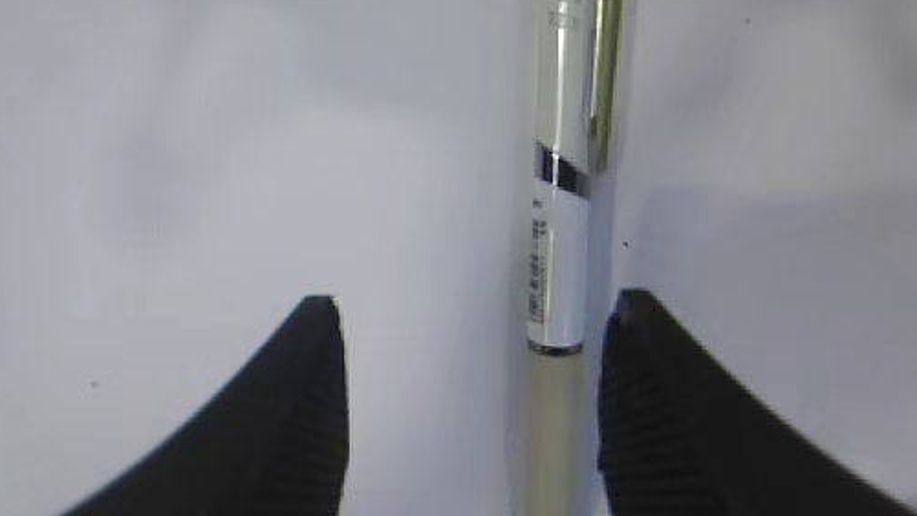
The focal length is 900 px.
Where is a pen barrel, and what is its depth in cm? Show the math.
Location: (553, 376)
Endpoints: (526, 440), (579, 441)
Size in the image = sqrt((579 - 526)^2 + (441 - 440)^2) = 53 px
Actual size: about 1.1 cm
Depth = focal length * actual size / size in the image = 900 * 1.1 / 53 = 18.7 cm
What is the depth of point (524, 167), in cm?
18.9
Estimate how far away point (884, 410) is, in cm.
19.1
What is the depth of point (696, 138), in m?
0.186
